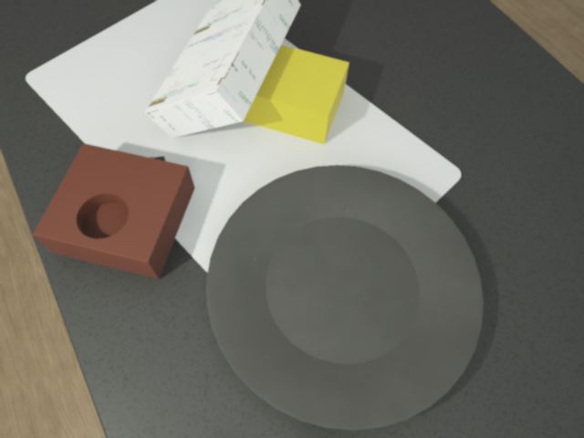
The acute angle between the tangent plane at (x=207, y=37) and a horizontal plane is 36°.
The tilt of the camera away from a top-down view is 28°.
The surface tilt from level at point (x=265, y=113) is 90°.
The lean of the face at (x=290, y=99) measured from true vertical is 90°.
